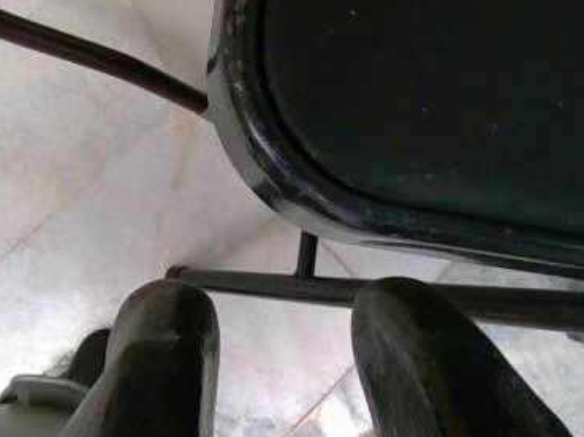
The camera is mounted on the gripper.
nearer the camera, point <261, 369> or point <64, 51>: point <64, 51>
point <181, 60> to point <543, 410> dist: 604 millimetres
camera range gap point <530, 72> over point <382, 363>: 155 millimetres
estimated 3D distance, point <382, 363> to point <261, 369>: 552 millimetres
point <181, 60> depth from viewpoint: 631 millimetres
distance from camera to point <543, 410>: 69 millimetres
distance from camera to point <413, 434>: 74 millimetres
